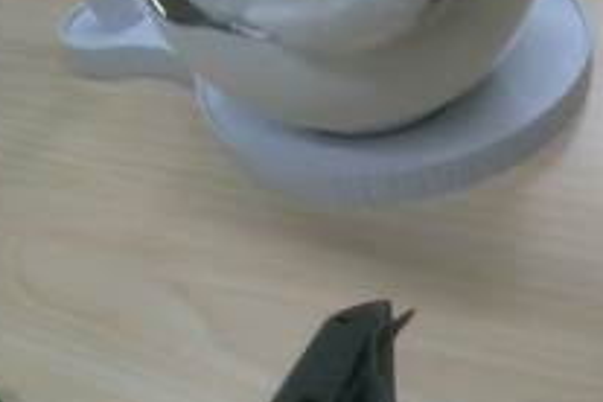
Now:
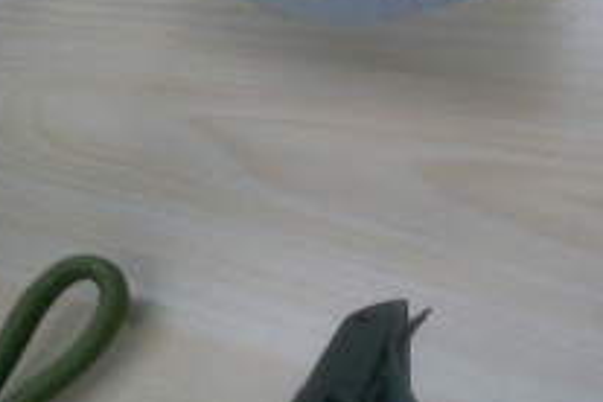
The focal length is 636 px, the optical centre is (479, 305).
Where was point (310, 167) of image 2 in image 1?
[281, 344]
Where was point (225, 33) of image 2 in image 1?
[216, 202]
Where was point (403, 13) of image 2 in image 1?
[385, 201]
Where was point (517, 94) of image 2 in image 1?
[484, 291]
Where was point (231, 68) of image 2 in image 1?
[217, 236]
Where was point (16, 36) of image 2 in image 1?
[12, 182]
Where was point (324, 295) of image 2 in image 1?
out of view
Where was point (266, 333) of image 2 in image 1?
out of view
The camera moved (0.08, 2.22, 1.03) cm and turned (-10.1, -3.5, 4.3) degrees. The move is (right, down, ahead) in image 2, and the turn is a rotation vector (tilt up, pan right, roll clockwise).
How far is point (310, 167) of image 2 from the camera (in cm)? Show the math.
Match in image 1: (281, 344)
Lens distortion: small
With the camera's turn undone = (281, 344) rotated by (10.1, 3.5, -4.3) degrees = (322, 245)
Disparity in y = 245 − 167 = 78 px
Pixels from centre = 245 − 305 = -60 px
Depth = (focal length × move down − pixels from centre × move ahead) ÷ disparity = (636 × 2.22 − (-60) × 1.03) ÷ 78 = (1411.92 − (-61.8)) ÷ 78 = 1473.72 ÷ 78 = 18.9 cm
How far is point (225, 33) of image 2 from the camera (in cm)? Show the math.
Match in image 1: (216, 202)
Lens distortion: small
With the camera's turn undone = (216, 202) rotated by (10.1, 3.5, -4.3) degrees = (239, 106)
Disparity in y = 106 − 33 = 73 px
Pixels from centre = 106 − 305 = -199 px
Depth = (focal length × move down − pixels from centre × move ahead) ÷ disparity = (636 × 2.22 − (-199) × 1.03) ÷ 73 = (1411.92 − (-204.97)) ÷ 73 = 1616.89 ÷ 73 = 22.1 cm
